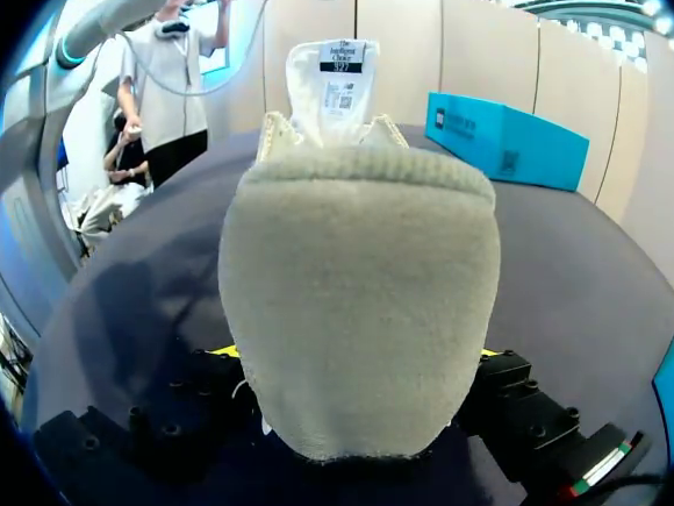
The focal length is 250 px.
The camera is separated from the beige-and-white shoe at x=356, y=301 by 4.9 centimetres.
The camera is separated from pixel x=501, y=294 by 16.1 centimetres.
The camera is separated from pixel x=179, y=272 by 19.5 centimetres.
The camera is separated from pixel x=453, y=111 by 43.9 centimetres.
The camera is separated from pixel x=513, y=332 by 13.3 centimetres.
